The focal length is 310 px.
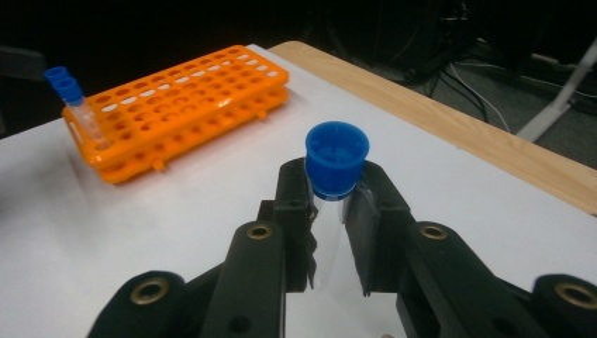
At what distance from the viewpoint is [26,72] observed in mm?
275

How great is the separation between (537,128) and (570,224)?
128.3 cm

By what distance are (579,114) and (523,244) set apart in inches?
62.12

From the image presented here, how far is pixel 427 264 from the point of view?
60 mm

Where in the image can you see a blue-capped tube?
(334, 193)

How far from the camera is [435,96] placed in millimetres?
1532

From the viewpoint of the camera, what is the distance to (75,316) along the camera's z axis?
0.758 feet

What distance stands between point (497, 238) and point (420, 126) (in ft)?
0.612

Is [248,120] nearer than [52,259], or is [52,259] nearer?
[52,259]

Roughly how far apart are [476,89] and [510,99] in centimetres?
15.8

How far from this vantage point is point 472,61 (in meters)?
1.752

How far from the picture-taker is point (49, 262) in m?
0.264

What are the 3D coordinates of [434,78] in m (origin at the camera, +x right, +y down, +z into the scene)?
(0.737, -0.488, 1.645)

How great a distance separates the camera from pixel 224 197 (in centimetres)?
30.7

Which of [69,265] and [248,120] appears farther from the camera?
[248,120]

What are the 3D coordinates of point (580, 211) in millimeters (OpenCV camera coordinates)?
(259, 40, 278)

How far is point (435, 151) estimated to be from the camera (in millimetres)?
342
